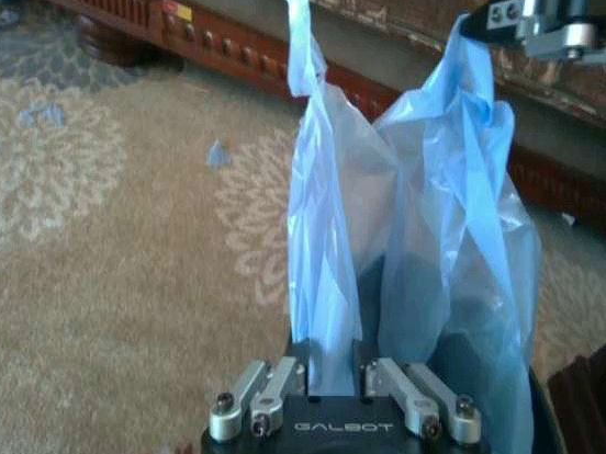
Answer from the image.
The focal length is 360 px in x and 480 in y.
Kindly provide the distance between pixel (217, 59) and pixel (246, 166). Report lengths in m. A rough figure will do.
0.18 metres
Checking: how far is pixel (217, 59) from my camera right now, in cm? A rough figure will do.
75 centimetres
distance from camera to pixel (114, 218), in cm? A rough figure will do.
59 centimetres
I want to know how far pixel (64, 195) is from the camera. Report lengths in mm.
582 millimetres
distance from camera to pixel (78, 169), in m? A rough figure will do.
0.62 metres
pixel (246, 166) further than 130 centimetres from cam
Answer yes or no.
No
